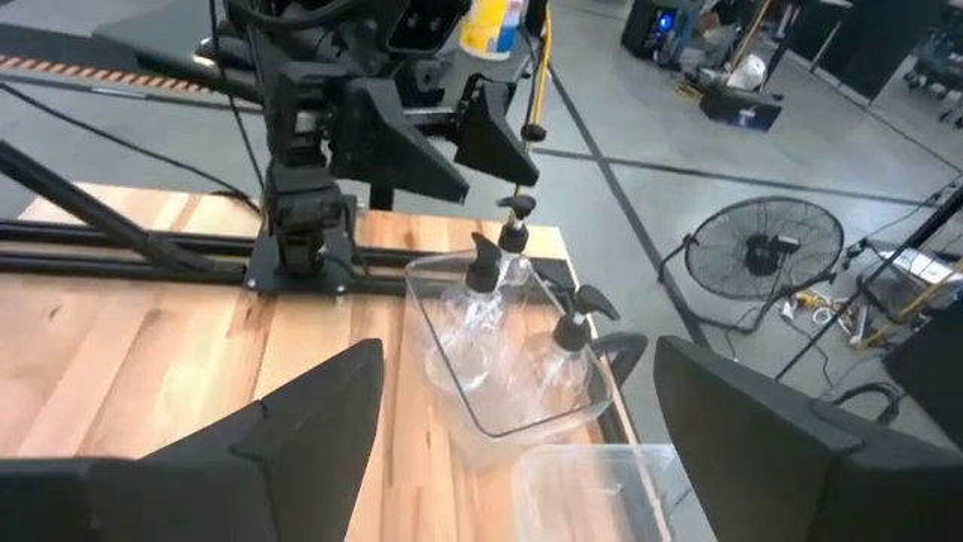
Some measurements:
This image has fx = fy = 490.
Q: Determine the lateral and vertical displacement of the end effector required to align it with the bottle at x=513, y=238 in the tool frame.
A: Right by 1.1 in; down by 3.7 in.
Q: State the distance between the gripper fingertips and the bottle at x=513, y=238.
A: 16.5 in.
